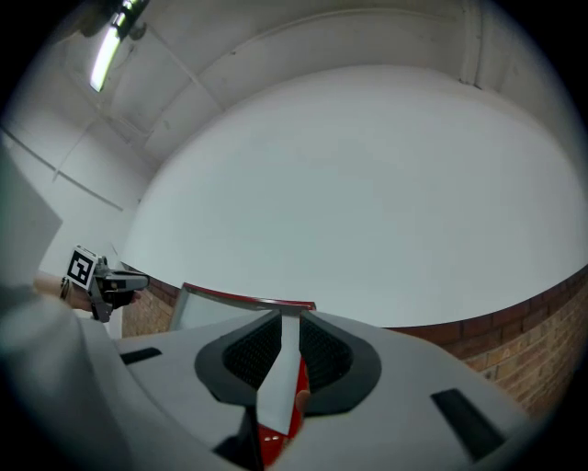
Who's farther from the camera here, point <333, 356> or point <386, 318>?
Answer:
point <386, 318>
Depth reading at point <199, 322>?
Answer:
26.4cm
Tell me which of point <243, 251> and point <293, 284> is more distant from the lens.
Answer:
point <243, 251>
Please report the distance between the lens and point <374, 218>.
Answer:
23.4cm
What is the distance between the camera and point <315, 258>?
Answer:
24.8cm
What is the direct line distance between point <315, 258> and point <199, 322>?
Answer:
31.5cm
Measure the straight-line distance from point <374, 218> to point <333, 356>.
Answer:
23.6cm
